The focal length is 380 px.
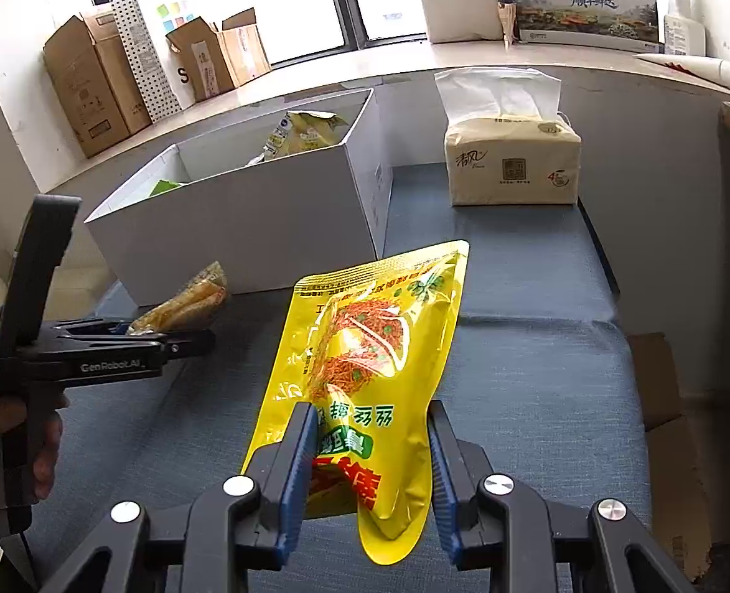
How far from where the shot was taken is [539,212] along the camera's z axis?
34.8 cm

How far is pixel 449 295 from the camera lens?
12.9cm

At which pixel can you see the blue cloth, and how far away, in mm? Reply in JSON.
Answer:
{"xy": [528, 382], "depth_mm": 215}

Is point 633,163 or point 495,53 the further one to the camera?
point 495,53

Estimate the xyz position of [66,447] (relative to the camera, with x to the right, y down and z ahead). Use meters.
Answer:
(-0.274, 0.134, 0.250)

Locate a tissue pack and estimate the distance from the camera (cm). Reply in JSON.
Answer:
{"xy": [512, 158], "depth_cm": 33.1}

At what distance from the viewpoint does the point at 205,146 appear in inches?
18.12

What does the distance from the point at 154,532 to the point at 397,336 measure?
93mm

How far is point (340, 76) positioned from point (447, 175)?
0.727 ft

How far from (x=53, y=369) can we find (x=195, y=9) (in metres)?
1.093

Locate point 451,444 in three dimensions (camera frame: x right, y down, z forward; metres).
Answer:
(0.023, 0.038, 0.093)

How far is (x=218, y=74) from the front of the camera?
0.760 m

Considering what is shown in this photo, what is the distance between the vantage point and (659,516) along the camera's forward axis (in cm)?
40.0

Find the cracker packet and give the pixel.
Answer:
(191, 302)

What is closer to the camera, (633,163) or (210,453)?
(210,453)

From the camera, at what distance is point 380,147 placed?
1.295ft

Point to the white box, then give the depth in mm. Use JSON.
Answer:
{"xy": [241, 227], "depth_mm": 301}

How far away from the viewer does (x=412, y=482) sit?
4.11 inches

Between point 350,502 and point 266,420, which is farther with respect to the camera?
point 266,420

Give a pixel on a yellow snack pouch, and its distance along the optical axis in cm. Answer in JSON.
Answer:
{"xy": [366, 358], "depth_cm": 12.4}

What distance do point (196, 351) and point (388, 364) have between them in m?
0.177

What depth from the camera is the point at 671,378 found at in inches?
20.62
